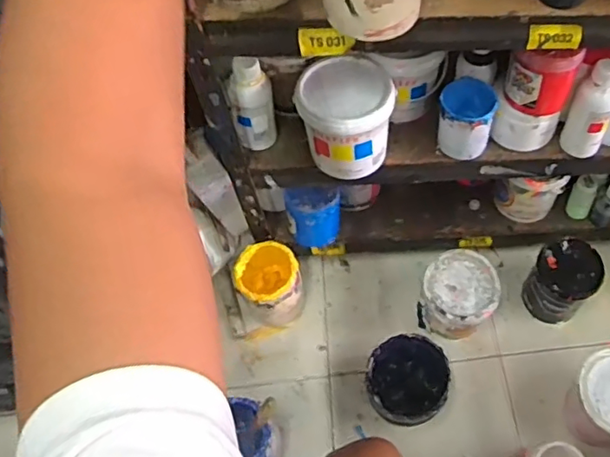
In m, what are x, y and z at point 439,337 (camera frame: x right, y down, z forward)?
(0.233, 0.187, 0.954)

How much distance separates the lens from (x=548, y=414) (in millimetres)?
876

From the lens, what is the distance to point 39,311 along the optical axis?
233 mm

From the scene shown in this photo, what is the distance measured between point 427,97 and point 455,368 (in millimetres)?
452

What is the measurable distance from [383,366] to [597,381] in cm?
32.9

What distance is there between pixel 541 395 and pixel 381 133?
0.52m

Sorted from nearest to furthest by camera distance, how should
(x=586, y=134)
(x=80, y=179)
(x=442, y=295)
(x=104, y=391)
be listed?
(x=104, y=391), (x=80, y=179), (x=586, y=134), (x=442, y=295)

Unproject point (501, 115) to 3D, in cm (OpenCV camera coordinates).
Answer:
(27.2, -15.6, 73.7)

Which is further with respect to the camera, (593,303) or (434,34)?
(593,303)

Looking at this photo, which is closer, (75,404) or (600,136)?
(75,404)

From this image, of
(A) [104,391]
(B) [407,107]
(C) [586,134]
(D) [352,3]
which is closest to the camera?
(A) [104,391]

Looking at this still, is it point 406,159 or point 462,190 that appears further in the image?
point 462,190

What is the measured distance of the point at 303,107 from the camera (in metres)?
0.70

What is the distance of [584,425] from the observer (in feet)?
2.79

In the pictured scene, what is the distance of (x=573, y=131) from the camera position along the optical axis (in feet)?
2.38

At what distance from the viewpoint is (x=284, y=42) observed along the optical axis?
23.88 inches

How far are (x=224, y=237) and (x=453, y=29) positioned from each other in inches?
22.24

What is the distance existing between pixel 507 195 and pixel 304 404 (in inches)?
19.26

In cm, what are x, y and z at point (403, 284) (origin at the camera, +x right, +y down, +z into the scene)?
(18.4, 10.2, 102.4)

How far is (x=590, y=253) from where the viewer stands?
0.83m

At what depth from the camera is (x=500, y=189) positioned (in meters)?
0.96

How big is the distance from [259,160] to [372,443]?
400mm

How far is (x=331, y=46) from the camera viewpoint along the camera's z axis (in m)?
0.60
